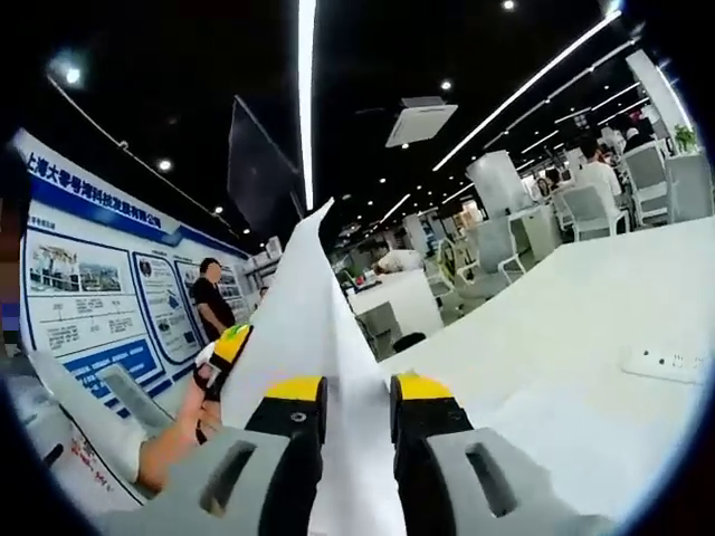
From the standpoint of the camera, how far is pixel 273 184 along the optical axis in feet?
2.137

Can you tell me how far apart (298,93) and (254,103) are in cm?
63.9

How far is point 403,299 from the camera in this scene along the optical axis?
194.7 centimetres

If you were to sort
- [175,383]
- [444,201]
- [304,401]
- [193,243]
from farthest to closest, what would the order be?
[444,201]
[193,243]
[175,383]
[304,401]

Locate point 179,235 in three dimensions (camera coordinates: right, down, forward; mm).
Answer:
(-2352, -476, 2421)

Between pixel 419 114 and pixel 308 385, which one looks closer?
pixel 308 385

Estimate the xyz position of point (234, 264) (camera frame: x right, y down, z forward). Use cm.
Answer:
(-255.0, -14.5, 437.5)

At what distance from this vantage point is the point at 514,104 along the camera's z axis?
2948mm

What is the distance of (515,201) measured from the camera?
4991mm

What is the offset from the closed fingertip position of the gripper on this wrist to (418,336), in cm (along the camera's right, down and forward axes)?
(47.6, 47.4, 167.9)

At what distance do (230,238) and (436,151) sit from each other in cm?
483.5

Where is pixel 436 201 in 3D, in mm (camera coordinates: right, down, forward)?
(1762, -1569, 4938)

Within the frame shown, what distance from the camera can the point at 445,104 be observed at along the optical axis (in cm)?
240.5

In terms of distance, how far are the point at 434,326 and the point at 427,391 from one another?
203.8 centimetres

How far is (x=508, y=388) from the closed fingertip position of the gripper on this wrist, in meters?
0.245

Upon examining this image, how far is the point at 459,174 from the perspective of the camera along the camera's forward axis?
4998 mm

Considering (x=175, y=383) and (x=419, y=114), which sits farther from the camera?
(x=419, y=114)

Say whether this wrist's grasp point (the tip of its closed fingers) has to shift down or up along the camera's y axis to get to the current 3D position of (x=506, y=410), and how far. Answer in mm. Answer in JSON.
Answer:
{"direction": "down", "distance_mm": 113}

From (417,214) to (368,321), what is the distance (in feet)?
11.773

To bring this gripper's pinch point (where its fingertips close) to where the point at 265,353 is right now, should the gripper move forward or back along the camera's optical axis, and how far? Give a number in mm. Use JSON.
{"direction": "forward", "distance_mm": 26}

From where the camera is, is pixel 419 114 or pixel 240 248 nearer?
pixel 419 114

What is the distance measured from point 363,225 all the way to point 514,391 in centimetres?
497.7

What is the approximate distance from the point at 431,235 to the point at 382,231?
1.070 m

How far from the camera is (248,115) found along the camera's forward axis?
514 mm

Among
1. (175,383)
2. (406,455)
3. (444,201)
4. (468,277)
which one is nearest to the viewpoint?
(406,455)

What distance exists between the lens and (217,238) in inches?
150.00

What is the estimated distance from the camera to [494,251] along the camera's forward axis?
1.966 m
